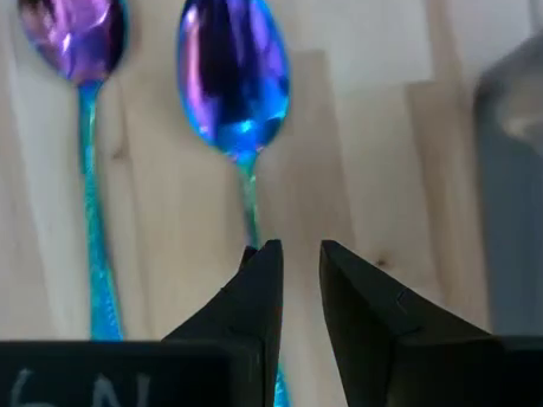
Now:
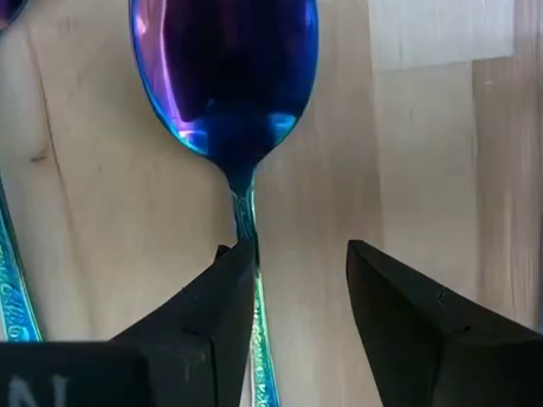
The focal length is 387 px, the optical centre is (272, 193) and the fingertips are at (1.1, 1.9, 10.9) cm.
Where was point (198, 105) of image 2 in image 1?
[216, 116]
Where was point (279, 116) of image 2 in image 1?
[269, 121]
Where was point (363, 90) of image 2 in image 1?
[327, 106]
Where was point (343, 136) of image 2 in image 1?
[316, 141]
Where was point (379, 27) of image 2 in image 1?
[334, 67]
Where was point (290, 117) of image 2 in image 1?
[276, 121]
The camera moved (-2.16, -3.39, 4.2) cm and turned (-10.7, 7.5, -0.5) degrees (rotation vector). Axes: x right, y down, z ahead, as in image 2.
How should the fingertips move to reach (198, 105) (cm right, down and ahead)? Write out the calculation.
Same point in image 1: (216, 116)
Lens distortion: small
Corrected for the turn = (216, 116) rotated by (10.7, -7.5, 0.5) degrees = (159, 33)
Disparity in y = 33 − 105 = -72 px
Pixels from centre = 33 − 193 = -160 px
Depth = (focal length × move down − pixels from centre × move ahead) ÷ disparity = (387 × (-3.39) − (-160) × 4.2) ÷ (-72) = (-1311.93 − (-672)) ÷ (-72) = -639.93 ÷ (-72) = 8.9 cm
Right of the camera = (x − centre x) × depth ÷ focal length = (198 − 272) × 8.9 ÷ 387 = -1.7 cm
Down from the camera = (y − centre y) × depth ÷ focal length = (105 − 193) × 8.9 ÷ 387 = -2.0 cm
From the fingertips = (right, down, depth) − fingertips = (-1.7, -2.0, 8.9) − (1.1, 1.9, 10.9) = (-2.8, -3.9, -2.0) cm
Between the fingers? no
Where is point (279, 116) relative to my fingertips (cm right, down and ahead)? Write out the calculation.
Same point in image 1: (269, 121)
Lens distortion: small
Corrected for the turn = (269, 121) rotated by (10.7, -7.5, 0.5) degrees = (217, 41)
Disparity in y = 41 − 116 = -75 px
Pixels from centre = 41 − 193 = -152 px
Depth = (focal length × move down − pixels from centre × move ahead) ÷ disparity = (387 × (-3.39) − (-152) × 4.2) ÷ (-75) = (-1311.93 − (-638.4)) ÷ (-75) = -673.53 ÷ (-75) = 9.0 cm
Right of the camera = (x − centre x) × depth ÷ focal length = (279 − 272) × 9.0 ÷ 387 = 0.2 cm
Down from the camera = (y − centre y) × depth ÷ focal length = (116 − 193) × 9.0 ÷ 387 = -1.8 cm
From the fingertips = (right, down, depth) − fingertips = (0.2, -1.8, 9.0) − (1.1, 1.9, 10.9) = (-0.9, -3.7, -1.9) cm
Between the fingers? no
